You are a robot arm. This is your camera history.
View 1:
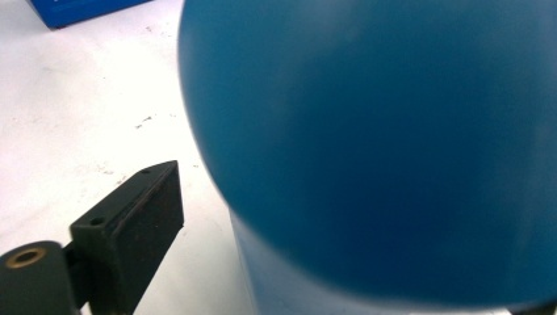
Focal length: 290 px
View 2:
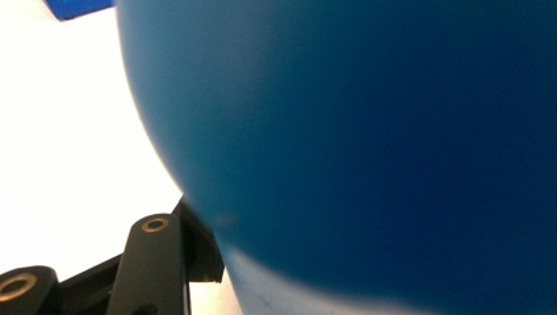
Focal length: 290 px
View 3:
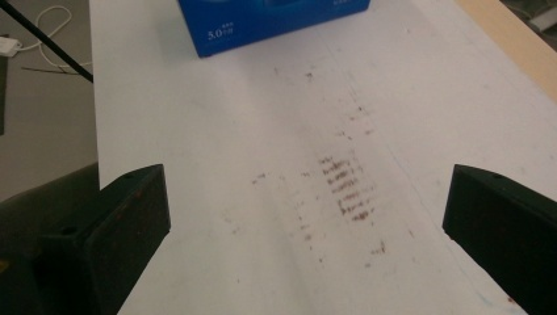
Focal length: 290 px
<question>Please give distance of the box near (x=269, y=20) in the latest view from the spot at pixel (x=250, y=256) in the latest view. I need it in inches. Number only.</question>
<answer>11.0</answer>
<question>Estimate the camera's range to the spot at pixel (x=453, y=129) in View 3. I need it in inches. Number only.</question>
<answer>12.3</answer>
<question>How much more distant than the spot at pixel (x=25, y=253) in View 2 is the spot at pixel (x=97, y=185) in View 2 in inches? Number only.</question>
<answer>1.1</answer>
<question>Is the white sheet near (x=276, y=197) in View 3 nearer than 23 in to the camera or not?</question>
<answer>yes</answer>
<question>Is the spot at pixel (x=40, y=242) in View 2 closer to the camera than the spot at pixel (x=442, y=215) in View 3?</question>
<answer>yes</answer>
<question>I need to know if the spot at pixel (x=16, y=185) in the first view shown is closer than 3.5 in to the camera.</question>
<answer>no</answer>
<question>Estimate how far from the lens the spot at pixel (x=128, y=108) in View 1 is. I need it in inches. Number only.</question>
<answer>9.7</answer>
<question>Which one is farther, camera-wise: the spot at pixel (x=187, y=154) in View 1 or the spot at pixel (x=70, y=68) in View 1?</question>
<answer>spot at pixel (x=70, y=68) in View 1</answer>
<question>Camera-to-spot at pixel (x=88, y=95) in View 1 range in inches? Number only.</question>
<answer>9.9</answer>
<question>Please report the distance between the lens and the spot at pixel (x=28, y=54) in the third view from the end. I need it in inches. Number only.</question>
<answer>11.1</answer>
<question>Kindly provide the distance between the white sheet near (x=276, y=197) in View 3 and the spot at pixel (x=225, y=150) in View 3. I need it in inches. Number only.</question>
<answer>3.0</answer>
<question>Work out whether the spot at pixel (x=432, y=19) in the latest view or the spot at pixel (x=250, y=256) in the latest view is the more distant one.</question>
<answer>spot at pixel (x=432, y=19) in the latest view</answer>
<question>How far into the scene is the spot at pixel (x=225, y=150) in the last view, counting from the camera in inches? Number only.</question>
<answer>12.1</answer>
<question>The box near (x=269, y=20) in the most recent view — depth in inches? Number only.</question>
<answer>14.0</answer>
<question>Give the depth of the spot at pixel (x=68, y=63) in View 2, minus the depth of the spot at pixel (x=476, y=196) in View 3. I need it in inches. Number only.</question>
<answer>7.3</answer>
